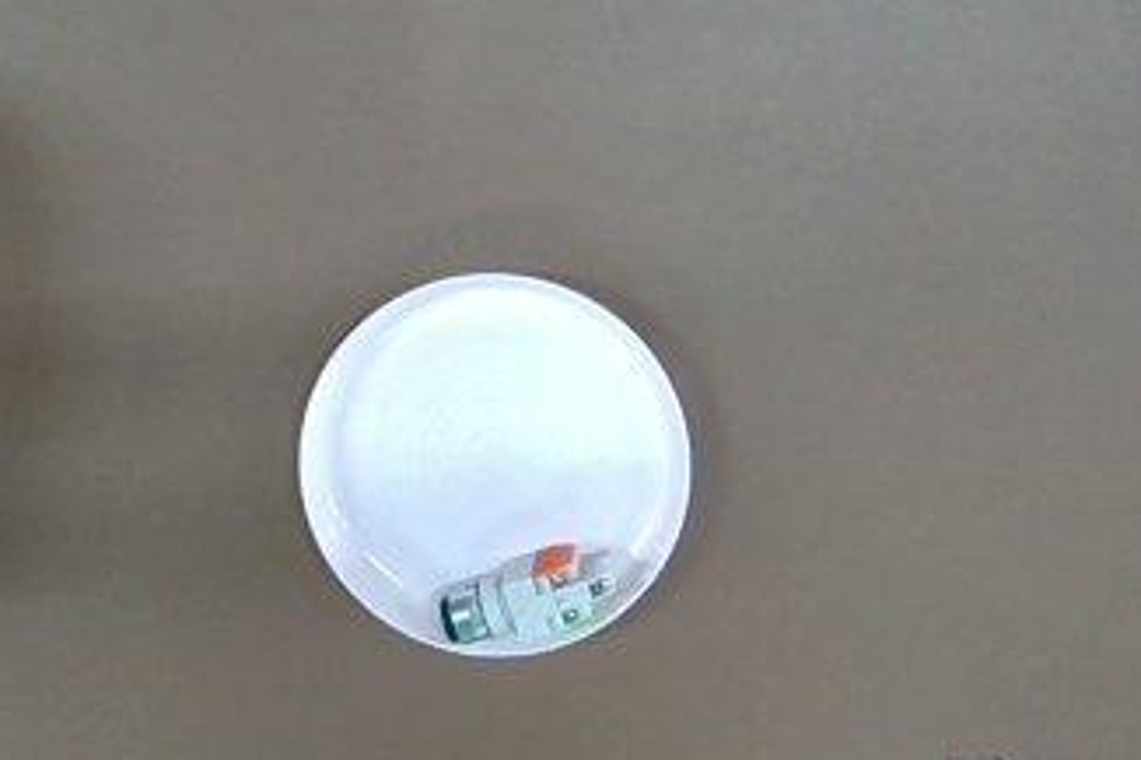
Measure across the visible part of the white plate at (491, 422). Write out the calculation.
Real span ≈ 18.2 cm
Edge pixels: (302, 465), (687, 465)
Span in pixels = 687 − 302 = 385 px
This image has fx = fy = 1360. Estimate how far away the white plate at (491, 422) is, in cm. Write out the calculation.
Distance = focal length × real span ÷ span in pixels = 1360 × 18.2 ÷ 385 = 64.3 cm
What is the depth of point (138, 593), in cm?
66.9
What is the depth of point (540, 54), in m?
0.633
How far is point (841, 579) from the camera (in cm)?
65.9
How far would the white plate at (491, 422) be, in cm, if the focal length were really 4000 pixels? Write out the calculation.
Distance = focal length × real span ÷ span in pixels = 4000 × 18.2 ÷ 385 = 189.1 cm
